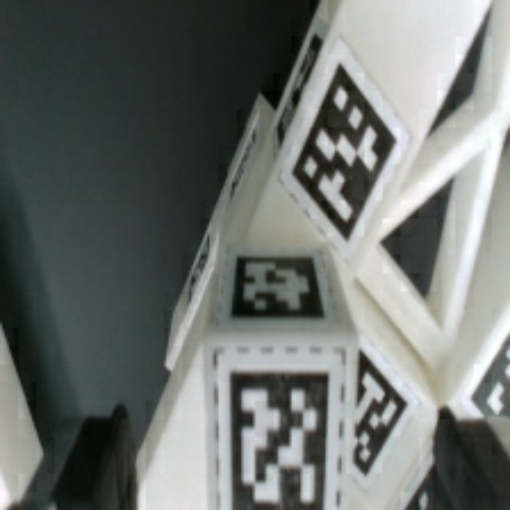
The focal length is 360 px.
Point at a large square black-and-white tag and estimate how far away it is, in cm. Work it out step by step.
Pixel: (354, 146)
Opposite edges: (300, 129), (393, 171)
Size in the image = √((393 − 300)² + (171 − 129)²) = 102 px
Real size ≈ 2.6 cm
Depth = focal length × real size ÷ size in the image = 360 × 2.6 ÷ 102 = 9.2 cm
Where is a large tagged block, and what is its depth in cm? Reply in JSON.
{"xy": [267, 369], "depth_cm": 7.5}
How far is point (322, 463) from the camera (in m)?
0.080
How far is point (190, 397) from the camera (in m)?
0.110
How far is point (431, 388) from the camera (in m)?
0.116
